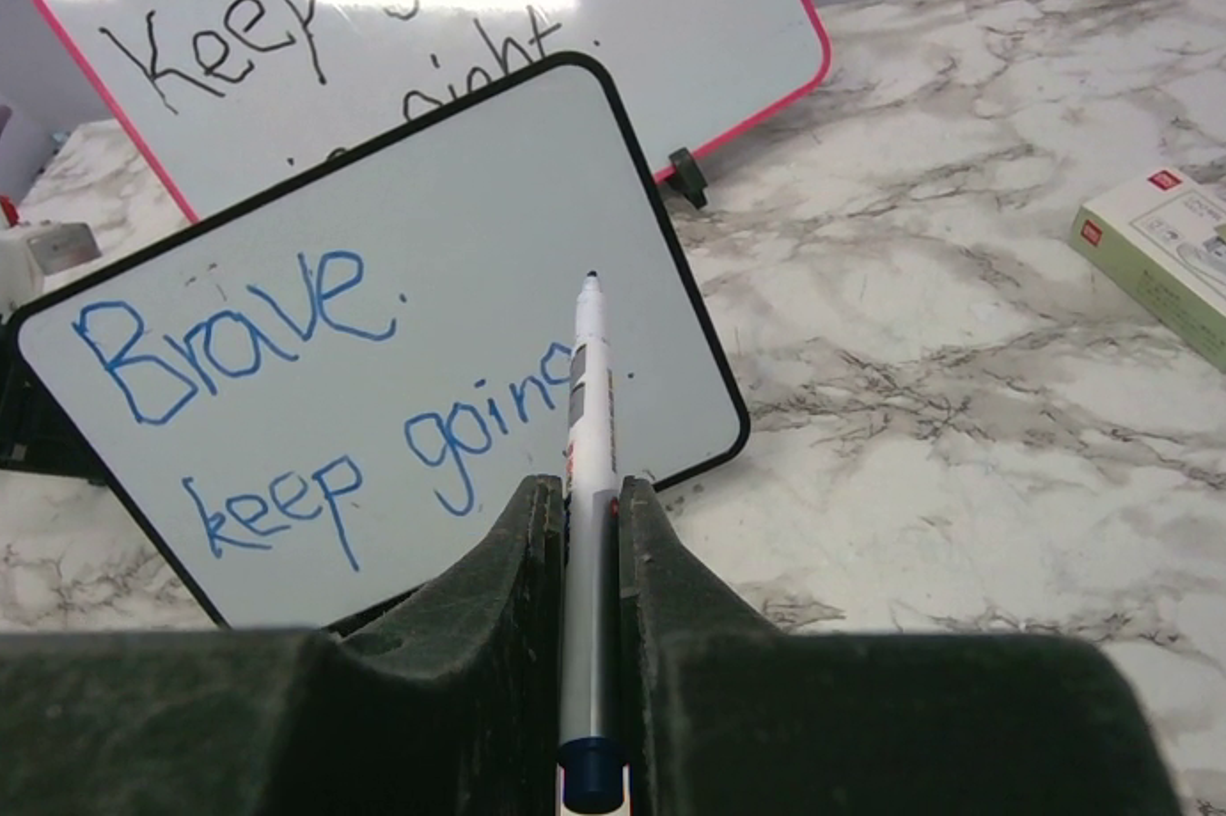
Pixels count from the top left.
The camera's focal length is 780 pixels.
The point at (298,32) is 16.4 cm above the table.
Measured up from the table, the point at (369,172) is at 18.7 cm.
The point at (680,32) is 9.0 cm above the table.
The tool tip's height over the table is 25.1 cm.
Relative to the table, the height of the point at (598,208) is 14.6 cm.
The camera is 38.2 cm above the table.
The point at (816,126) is 0.0 cm above the table.
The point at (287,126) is 13.0 cm above the table.
